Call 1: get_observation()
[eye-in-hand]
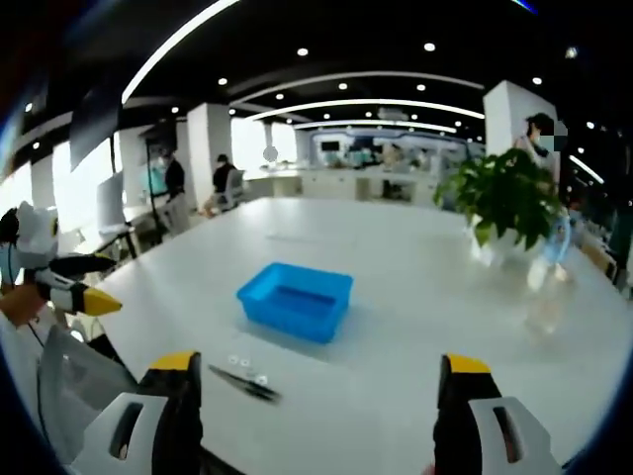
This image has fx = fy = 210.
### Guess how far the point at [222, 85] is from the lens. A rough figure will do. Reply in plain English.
Maybe 218 centimetres.

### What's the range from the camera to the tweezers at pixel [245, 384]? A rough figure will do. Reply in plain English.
22 centimetres.

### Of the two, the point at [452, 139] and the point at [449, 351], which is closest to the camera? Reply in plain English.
The point at [449, 351] is closer.

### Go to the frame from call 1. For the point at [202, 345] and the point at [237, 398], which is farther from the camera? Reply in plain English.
The farther one is the point at [202, 345].

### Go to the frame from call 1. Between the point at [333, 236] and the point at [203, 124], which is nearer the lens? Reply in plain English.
That would be the point at [333, 236].

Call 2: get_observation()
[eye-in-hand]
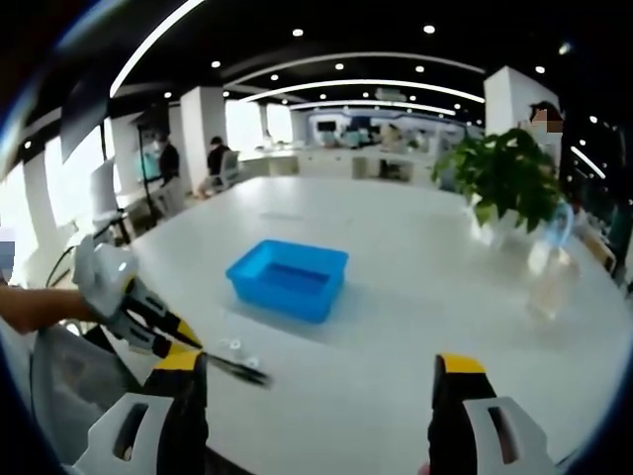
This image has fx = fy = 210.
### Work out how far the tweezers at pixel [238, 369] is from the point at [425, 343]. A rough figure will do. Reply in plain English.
Around 25 centimetres.

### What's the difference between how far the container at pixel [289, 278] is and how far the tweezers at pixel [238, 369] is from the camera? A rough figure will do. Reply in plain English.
Close to 15 centimetres.

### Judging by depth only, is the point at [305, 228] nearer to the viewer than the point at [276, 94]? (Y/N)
Y

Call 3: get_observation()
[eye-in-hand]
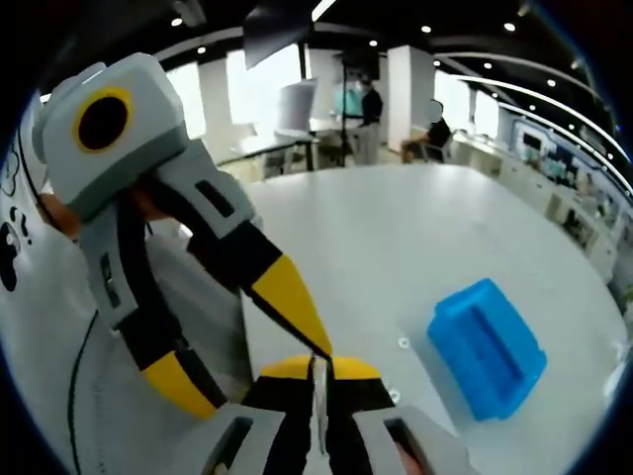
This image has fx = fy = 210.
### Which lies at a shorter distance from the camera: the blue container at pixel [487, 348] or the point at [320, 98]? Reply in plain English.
I'd say the blue container at pixel [487, 348].

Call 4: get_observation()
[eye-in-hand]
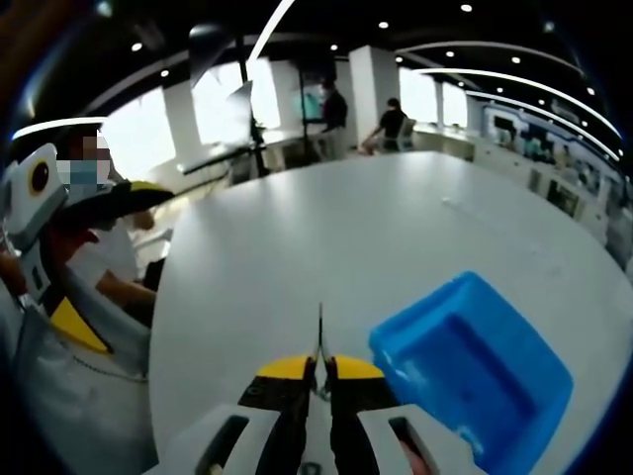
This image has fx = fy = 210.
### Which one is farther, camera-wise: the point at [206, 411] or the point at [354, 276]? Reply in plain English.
The point at [354, 276] is more distant.

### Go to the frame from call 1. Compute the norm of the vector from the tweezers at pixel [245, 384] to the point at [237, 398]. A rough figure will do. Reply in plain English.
Estimated: 2 centimetres.

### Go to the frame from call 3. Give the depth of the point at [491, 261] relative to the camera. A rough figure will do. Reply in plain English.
I'd estimate 33 centimetres.

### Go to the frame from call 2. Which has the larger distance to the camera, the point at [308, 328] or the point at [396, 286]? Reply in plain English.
The more distant is the point at [396, 286].

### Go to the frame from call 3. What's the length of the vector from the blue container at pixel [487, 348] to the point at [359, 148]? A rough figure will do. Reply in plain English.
Estimated: 232 centimetres.

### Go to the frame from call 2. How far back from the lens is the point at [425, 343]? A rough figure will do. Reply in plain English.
About 24 centimetres from the camera.

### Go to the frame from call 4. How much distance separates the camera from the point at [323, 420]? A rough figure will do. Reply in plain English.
Around 13 centimetres.

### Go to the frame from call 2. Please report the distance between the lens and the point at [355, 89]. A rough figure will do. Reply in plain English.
About 408 centimetres.

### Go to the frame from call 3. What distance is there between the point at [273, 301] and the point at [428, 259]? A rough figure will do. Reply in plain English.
approx 35 centimetres

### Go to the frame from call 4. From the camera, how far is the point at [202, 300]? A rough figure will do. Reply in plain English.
Maybe 24 centimetres.

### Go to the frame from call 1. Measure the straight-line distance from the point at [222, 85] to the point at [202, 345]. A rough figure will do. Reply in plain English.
About 355 centimetres, straight-line.

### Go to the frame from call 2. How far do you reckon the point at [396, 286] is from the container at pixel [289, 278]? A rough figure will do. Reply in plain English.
Best guess: 19 centimetres.

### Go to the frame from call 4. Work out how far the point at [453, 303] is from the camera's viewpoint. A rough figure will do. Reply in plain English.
Maybe 17 centimetres.

